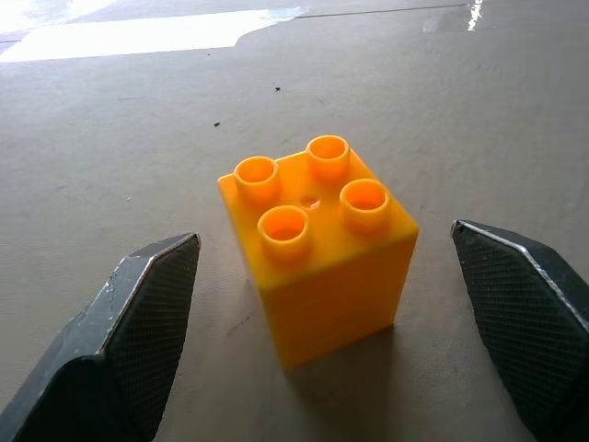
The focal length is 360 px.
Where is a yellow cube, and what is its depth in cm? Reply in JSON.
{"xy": [317, 243], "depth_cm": 7.5}
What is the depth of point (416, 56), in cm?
19.8
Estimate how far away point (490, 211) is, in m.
0.118
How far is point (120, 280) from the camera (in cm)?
6.9
